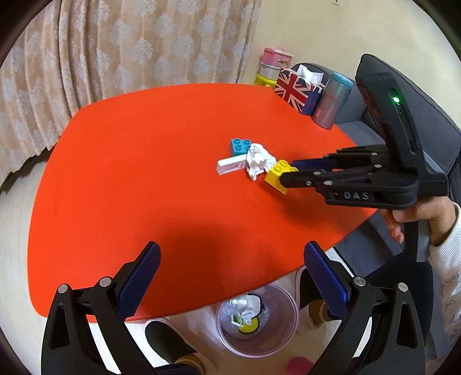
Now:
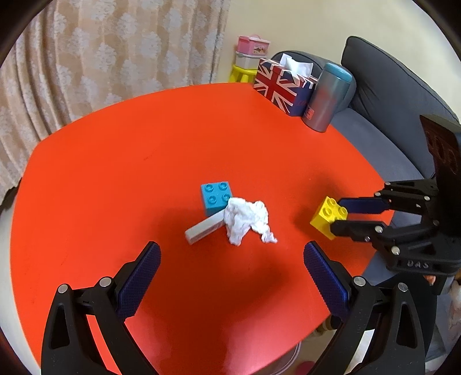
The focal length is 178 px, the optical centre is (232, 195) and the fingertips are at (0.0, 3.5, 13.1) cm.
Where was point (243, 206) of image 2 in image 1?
[261, 147]
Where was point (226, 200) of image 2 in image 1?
[248, 148]
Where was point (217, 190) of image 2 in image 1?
[242, 143]
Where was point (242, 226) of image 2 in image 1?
[259, 160]
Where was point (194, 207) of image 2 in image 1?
[224, 154]
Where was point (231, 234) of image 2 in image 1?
[250, 168]
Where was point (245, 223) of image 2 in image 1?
[262, 158]
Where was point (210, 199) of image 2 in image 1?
[237, 147]
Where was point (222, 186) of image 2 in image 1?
[246, 142]
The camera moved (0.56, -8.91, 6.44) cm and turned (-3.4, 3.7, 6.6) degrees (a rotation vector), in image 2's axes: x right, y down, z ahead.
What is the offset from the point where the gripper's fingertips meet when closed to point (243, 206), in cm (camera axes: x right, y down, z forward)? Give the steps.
Same point in image 1: (261, 147)
Lens distortion: small
With the camera's turn undone = (261, 147) rotated by (3.4, -3.7, -6.6) degrees = (243, 133)
Disparity in y = 133 - 206 = -73 px
Pixels from centre = 133 - 195 = -62 px
Depth = (focal length × move down - pixels from centre × move ahead) / disparity = (178 × (-8.91) - (-62) × 6.44) / (-73) = (-1585.98 - (-399.28)) / (-73) = -1186.7 / (-73) = 16.3 cm
Right of the camera = (x - centre x) × depth / focal length = (243 - 232) × 16.3 / 178 = 1.0 cm
Down from the camera = (y - centre y) × depth / focal length = (206 - 195) × 16.3 / 178 = 1.0 cm
From the fingertips = (right, down, depth) - fingertips = (1.0, 1.0, 16.3) - (0.0, 3.5, 13.1) = (1.0, -2.5, 3.2) cm
Between the fingers? no
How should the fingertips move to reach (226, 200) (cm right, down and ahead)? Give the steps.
Same point in image 1: (248, 148)
Lens distortion: small
With the camera's turn undone = (248, 148) rotated by (3.4, -3.7, -6.6) degrees = (230, 136)
Disparity in y = 136 - 200 = -64 px
Pixels from centre = 136 - 195 = -59 px
Depth = (focal length × move down - pixels from centre × move ahead) / disparity = (178 × (-8.91) - (-59) × 6.44) / (-64) = (-1585.98 - (-379.96)) / (-64) = -1206.02 / (-64) = 18.8 cm
Right of the camera = (x - centre x) × depth / focal length = (226 - 232) × 18.8 / 178 = -0.6 cm
Down from the camera = (y - centre y) × depth / focal length = (200 - 195) × 18.8 / 178 = 0.5 cm
From the fingertips = (right, down, depth) - fingertips = (-0.6, 0.5, 18.8) - (0.0, 3.5, 13.1) = (-0.6, -3.0, 5.7) cm
Between the fingers? no
